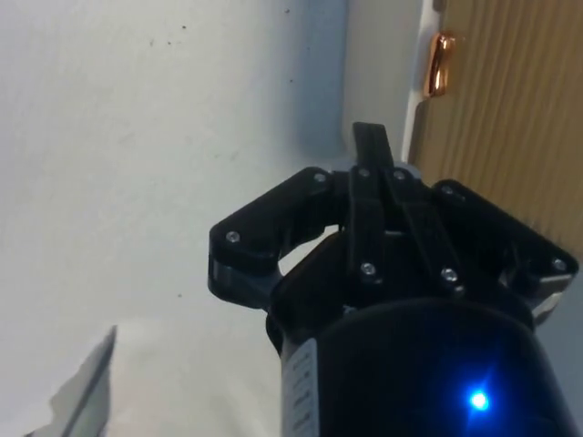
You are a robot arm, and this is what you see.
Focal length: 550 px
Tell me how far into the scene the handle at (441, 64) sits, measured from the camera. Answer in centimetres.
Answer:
37.0 centimetres
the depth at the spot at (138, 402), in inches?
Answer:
25.5 inches
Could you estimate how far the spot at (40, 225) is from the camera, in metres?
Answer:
0.481 metres
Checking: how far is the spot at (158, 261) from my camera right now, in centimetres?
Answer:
55.2 centimetres
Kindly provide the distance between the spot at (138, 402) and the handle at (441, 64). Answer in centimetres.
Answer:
50.1 centimetres
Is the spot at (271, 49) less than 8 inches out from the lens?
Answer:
no
